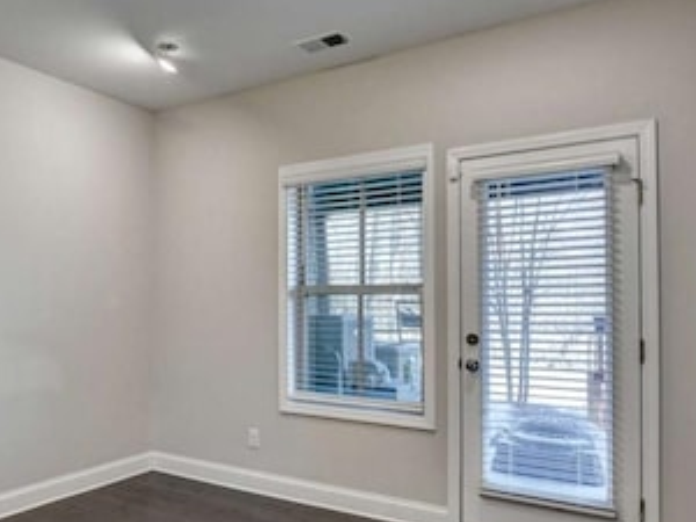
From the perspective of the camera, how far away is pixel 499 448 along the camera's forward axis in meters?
3.40

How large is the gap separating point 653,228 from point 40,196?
11.1ft

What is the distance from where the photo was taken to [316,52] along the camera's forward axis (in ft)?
12.4

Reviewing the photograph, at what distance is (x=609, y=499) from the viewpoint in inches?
125

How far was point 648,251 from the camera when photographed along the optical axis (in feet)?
10.5

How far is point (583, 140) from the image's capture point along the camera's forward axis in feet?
11.0

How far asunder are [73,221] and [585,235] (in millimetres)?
3046

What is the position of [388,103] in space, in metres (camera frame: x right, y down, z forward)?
(0.20, -0.93, 3.87)

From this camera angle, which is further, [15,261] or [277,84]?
[277,84]

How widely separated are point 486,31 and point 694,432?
224cm

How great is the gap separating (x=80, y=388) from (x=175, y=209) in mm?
1479

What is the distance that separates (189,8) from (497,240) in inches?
78.3

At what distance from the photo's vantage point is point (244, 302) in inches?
166

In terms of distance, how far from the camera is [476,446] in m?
3.44

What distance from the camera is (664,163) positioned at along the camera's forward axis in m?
3.23

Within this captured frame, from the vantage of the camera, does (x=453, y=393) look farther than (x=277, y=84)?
No

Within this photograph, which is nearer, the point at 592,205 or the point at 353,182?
the point at 592,205

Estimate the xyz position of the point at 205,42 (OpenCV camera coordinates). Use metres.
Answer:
(-0.83, -1.23, 3.53)

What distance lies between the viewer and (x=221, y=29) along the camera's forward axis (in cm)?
338

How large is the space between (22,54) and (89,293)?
155 cm

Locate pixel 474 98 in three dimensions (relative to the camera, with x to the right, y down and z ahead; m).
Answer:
(0.65, -0.87, 3.63)
